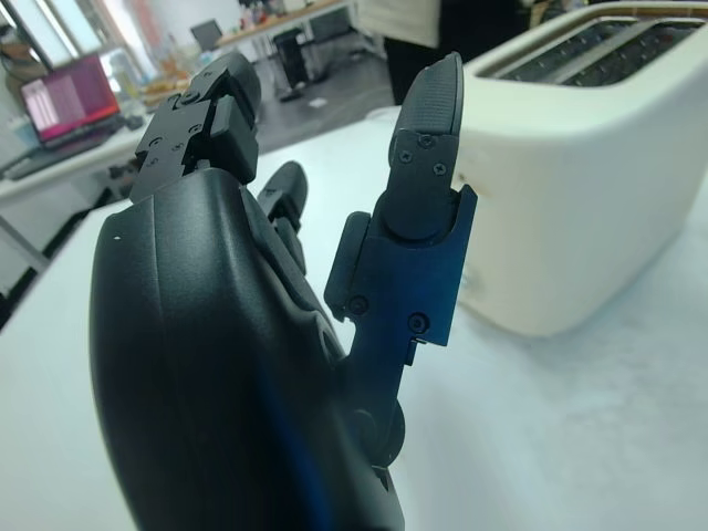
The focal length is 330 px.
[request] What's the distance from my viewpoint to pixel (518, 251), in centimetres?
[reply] 18.1 cm.
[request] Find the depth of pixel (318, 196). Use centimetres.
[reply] 46.2 cm.
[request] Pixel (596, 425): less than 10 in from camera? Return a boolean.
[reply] True
